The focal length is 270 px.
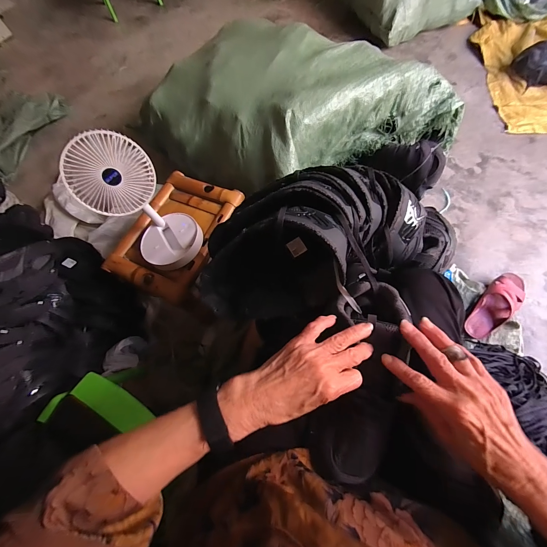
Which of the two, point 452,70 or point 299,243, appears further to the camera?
point 452,70

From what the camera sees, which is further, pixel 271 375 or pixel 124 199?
pixel 124 199

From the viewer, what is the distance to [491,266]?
0.863 meters

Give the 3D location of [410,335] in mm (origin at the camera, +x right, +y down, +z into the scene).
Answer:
(157, 71, 306)

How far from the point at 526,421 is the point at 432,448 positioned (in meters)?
0.501

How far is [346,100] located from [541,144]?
922 millimetres

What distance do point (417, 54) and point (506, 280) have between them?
1287 mm

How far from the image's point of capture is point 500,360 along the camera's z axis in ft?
2.316

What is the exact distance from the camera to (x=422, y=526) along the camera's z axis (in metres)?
0.279

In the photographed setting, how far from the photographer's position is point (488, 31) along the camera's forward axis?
140.8 centimetres

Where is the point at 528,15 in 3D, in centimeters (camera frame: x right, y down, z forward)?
(130.8, -132.7, 136.9)

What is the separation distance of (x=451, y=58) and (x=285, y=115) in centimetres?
132.3

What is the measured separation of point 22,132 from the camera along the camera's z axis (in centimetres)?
155.6

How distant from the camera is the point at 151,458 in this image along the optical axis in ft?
0.814

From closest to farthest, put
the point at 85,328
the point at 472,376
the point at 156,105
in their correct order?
the point at 472,376 → the point at 85,328 → the point at 156,105

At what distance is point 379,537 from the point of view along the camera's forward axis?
24.9 centimetres

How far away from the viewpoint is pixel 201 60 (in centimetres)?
97.8

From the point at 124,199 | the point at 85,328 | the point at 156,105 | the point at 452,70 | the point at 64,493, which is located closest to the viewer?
the point at 64,493

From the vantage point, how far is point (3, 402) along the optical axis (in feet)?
1.925

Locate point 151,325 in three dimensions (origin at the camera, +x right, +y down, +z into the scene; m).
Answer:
(-0.407, 0.174, 0.889)

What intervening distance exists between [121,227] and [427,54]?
1.709m

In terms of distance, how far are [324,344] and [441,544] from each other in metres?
0.229

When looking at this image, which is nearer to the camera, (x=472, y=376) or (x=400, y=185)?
(x=472, y=376)
